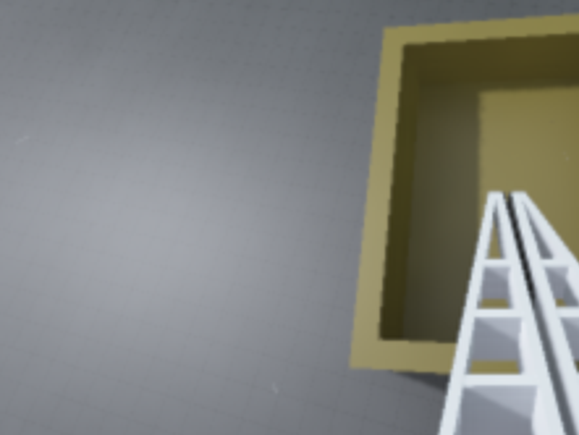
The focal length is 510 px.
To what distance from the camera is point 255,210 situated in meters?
0.191

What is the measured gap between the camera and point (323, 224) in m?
0.179

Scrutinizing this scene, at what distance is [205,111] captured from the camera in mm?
214

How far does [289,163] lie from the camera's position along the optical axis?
0.627 feet

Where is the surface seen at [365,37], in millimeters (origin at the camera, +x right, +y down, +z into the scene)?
(29, -70, 192)

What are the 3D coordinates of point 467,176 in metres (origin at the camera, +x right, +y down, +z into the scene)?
(0.057, -0.013, 0.157)

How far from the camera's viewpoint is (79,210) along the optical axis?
0.736ft

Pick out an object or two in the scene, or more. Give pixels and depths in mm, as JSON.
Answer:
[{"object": "tray", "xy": [506, 137], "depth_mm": 155}]

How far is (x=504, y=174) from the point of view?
152 millimetres

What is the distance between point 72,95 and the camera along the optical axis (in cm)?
24.6

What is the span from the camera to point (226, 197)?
19.8 cm
